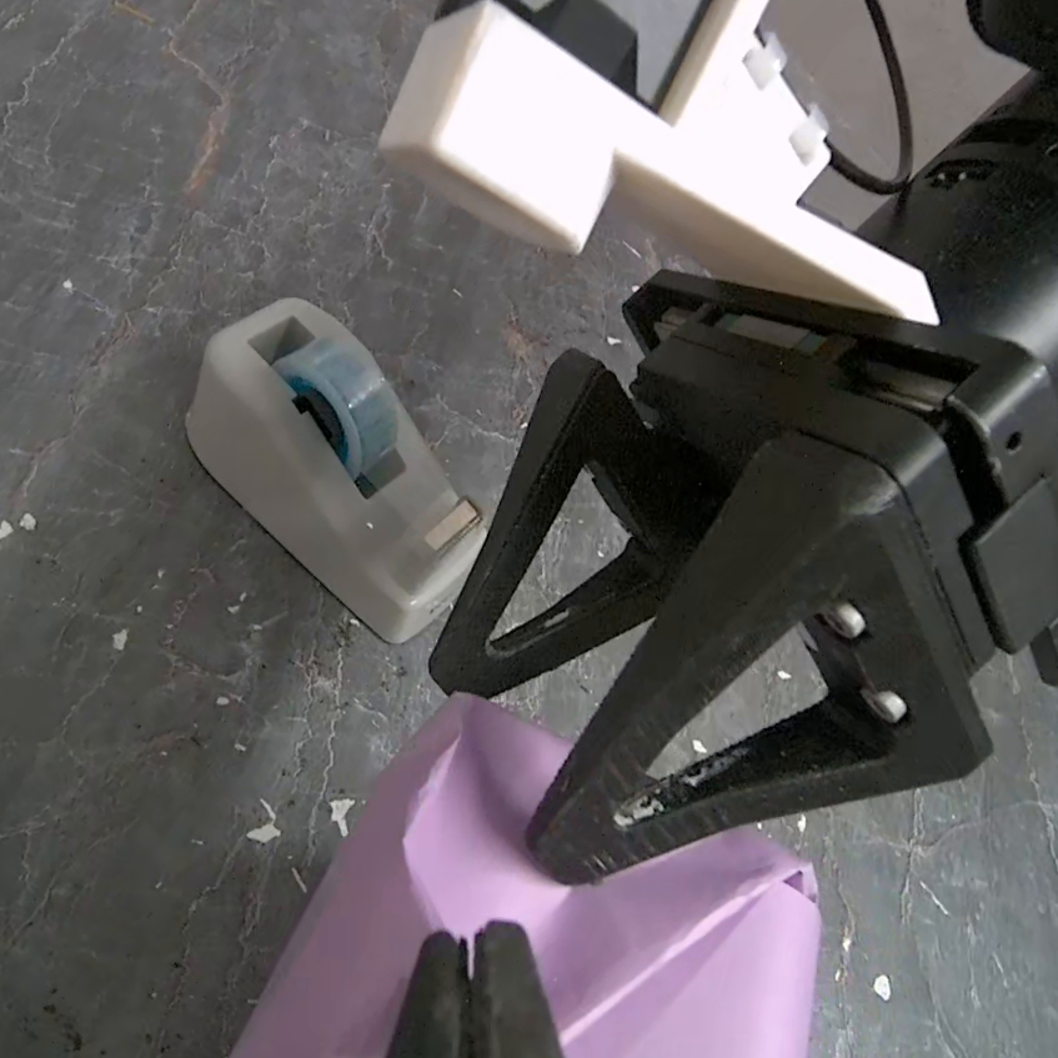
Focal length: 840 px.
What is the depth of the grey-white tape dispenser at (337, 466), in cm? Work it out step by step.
True size ~ 6.7 cm
Endpoints: (270, 534), (400, 403)
Apparent size = sqrt((400 - 270)**2 + (534 - 403)**2) = 185 px
Depth = focal length * true size / apparent size = 840 * 6.7 / 185 = 30.4 cm
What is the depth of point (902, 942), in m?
0.312
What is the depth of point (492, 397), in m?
0.388
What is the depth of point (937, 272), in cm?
15.3
